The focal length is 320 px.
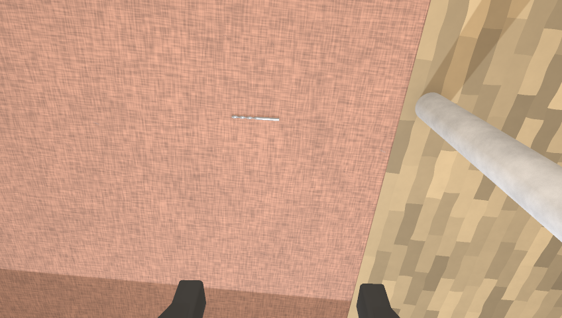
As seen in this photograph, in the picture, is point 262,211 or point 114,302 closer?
point 262,211

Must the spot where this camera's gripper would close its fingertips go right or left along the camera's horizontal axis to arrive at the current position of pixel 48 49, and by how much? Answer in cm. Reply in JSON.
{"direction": "left", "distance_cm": 24.8}

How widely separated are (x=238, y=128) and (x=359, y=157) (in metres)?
0.147

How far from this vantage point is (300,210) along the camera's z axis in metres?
0.419

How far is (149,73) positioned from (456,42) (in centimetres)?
89.9

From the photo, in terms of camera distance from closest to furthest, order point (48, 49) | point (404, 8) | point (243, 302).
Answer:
point (404, 8) < point (48, 49) < point (243, 302)

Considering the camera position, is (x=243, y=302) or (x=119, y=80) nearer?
(x=119, y=80)

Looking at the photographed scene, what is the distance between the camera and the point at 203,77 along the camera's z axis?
348 millimetres

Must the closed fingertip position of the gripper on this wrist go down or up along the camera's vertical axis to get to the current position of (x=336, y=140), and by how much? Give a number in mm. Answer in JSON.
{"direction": "up", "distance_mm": 76}

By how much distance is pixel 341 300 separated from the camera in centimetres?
48.7

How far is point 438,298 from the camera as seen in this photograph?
135.6 centimetres

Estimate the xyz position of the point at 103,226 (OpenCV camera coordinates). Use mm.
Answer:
(-245, 93, 440)

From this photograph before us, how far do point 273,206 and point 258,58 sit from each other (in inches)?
7.33

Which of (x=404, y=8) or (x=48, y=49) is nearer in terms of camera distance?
(x=404, y=8)

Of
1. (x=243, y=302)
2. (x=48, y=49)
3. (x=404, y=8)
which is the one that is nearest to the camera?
(x=404, y=8)

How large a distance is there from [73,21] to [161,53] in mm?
92

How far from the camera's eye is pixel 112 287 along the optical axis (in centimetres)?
49.0

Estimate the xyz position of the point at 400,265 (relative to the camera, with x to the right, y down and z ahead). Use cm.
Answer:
(48.0, 42.7, 128.5)

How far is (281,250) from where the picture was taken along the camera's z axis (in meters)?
0.449

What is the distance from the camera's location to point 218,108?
363 mm

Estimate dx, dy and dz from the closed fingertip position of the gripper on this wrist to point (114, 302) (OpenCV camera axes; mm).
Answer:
(-262, 171, 374)

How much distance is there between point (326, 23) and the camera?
322 mm

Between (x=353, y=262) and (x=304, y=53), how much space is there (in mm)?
293

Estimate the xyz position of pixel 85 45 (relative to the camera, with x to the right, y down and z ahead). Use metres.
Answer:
(-0.206, -0.120, 0.338)

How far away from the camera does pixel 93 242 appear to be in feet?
1.486

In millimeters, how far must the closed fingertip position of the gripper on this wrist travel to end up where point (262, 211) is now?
292

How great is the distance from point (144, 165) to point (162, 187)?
36mm
